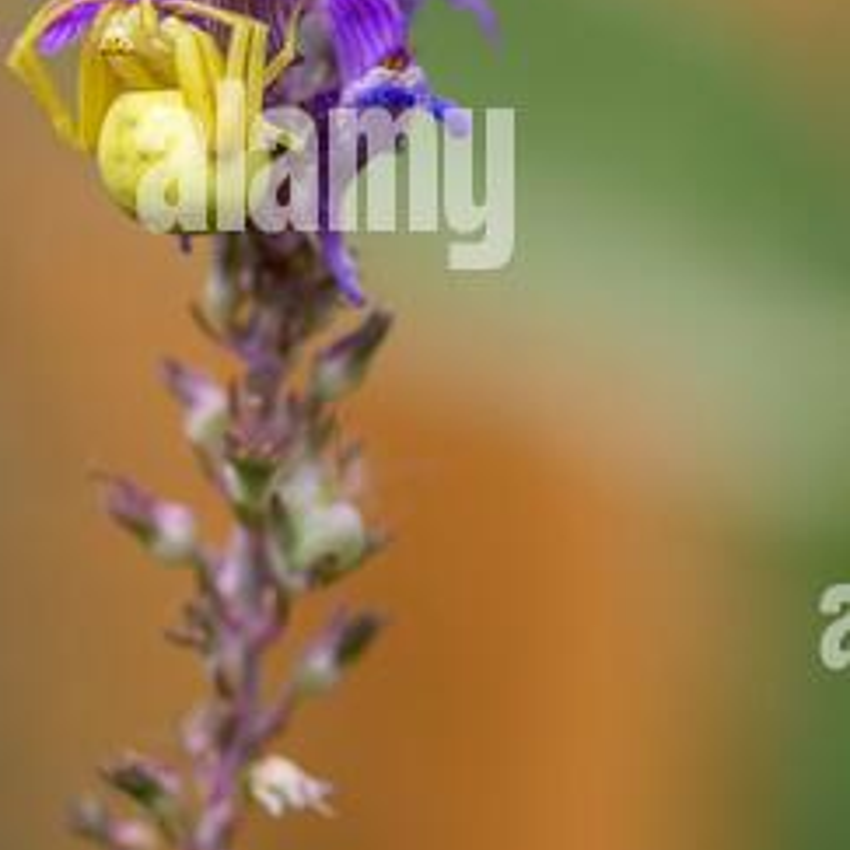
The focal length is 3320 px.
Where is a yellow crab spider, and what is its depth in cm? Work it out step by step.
Position in the image: (162, 96)
Opposite edges: (15, 43), (274, 138)
Apparent size = sqrt((274 - 15)^2 + (138 - 43)^2) = 276 px
True size: about 1.1 cm
Depth = focal length * true size / apparent size = 3320 * 1.1 / 276 = 13.2 cm
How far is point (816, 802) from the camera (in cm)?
17.2
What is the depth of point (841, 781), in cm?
17.0
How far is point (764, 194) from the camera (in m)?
0.166
